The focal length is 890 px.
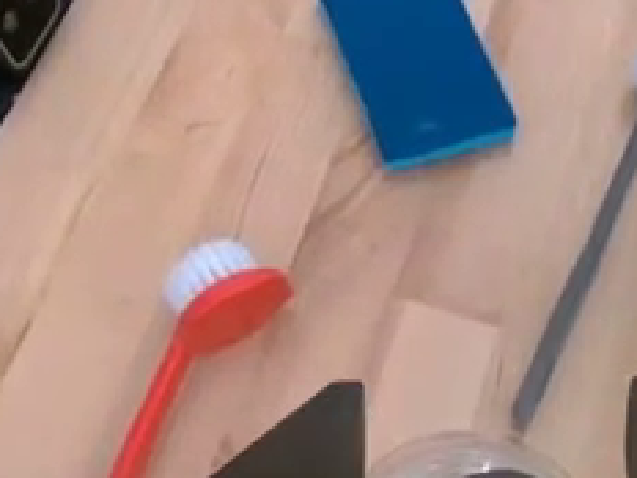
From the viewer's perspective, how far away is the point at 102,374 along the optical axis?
36.9cm

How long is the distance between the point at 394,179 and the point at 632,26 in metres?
0.146

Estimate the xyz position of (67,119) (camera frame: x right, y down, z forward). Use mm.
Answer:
(-112, -54, 422)

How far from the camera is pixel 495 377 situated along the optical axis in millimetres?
357

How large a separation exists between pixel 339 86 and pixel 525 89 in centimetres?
8.8

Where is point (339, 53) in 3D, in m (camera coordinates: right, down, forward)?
(0.011, -0.088, 0.428)

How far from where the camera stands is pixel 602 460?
0.341m

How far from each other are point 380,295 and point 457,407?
58 mm

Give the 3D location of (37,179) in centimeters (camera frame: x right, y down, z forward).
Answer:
(-12.2, -2.6, 41.0)

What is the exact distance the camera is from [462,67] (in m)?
0.407

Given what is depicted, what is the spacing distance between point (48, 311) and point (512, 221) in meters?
0.200

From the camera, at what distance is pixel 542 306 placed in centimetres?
36.9

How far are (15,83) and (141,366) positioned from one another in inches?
5.92

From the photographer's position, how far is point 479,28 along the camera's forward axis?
430 millimetres

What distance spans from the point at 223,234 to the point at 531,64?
166mm

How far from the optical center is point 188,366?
14.40 inches

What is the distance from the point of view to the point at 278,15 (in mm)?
440

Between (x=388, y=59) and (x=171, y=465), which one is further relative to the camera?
(x=388, y=59)

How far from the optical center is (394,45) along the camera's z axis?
413mm
